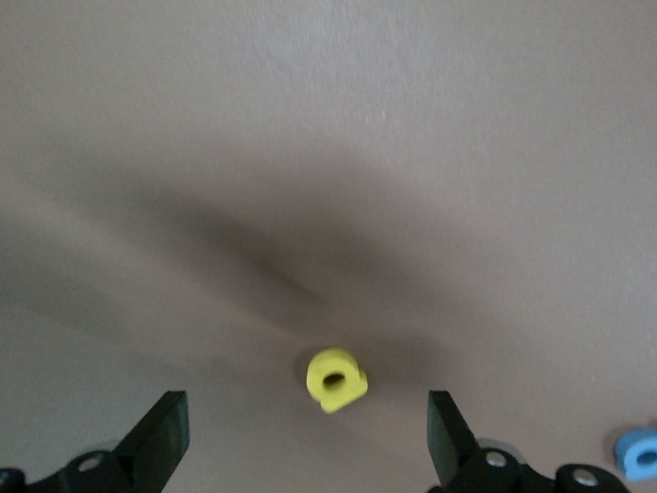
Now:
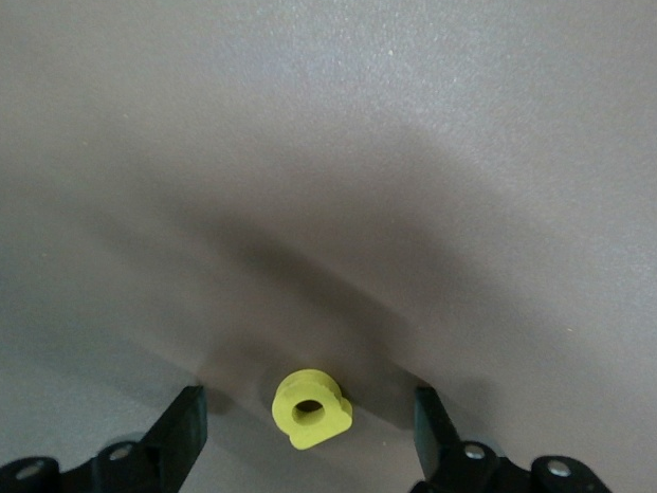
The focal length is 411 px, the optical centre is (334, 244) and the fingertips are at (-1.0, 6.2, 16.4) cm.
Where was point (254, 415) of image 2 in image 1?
[291, 386]
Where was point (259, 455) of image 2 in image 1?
[296, 419]
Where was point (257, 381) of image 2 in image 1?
[292, 360]
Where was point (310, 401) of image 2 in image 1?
[335, 374]
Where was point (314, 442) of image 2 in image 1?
[340, 406]
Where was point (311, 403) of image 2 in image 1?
[336, 375]
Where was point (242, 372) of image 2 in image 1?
[277, 353]
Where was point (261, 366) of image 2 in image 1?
[293, 346]
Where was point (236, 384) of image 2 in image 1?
[273, 362]
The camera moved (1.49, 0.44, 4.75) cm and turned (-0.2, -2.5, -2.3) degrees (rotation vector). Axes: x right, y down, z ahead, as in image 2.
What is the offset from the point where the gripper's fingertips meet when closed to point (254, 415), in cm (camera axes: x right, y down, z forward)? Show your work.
Match in image 1: (291, 386)
Lens distortion: small
Corrected for the turn = (291, 386) rotated by (0.2, 2.5, 2.3) degrees = (303, 382)
Shift in x = 303 − 254 = 49 px
Pixels from centre = 303 − 334 = -31 px
Depth = (focal length × move right − pixels from centre × move ahead) / shift = (411 × 1.49 − (-31) × 4.75) / 49 = (612.39 − (-147.25)) / 49 = 759.64 / 49 = 15.5 cm
Right of the camera = (x − centre x) × depth / focal length = (254 − 334) × 15.5 / 411 = -3.0 cm
Down from the camera = (y − centre y) × depth / focal length = (415 − 244) × 15.5 / 411 = 6.4 cm
Offset = (right, down, depth) − fingertips = (-3.0, 6.4, 15.5) − (-1.0, 6.2, 16.4) = (-2.0, 0.2, -0.9) cm
Would closing now pinch that exact spot? maybe
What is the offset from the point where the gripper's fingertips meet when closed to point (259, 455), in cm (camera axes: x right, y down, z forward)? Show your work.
Match in image 1: (296, 419)
Lens distortion: small
Corrected for the turn = (296, 419) rotated by (0.2, 2.5, 2.3) degrees = (307, 415)
Shift in x = 307 − 259 = 48 px
Pixels from centre = 307 − 334 = -27 px
Depth = (focal length × move right − pixels from centre × move ahead) / shift = (411 × 1.49 − (-27) × 4.75) / 48 = (612.39 − (-128.25)) / 48 = 740.64 / 48 = 15.4 cm
Right of the camera = (x − centre x) × depth / focal length = (259 − 334) × 15.4 / 411 = -2.8 cm
Down from the camera = (y − centre y) × depth / focal length = (455 − 244) × 15.4 / 411 = 7.9 cm
Offset = (right, down, depth) − fingertips = (-2.8, 7.9, 15.4) − (-1.0, 6.2, 16.4) = (-1.8, 1.7, -1.0) cm
Would closing now pinch that exact spot? maybe
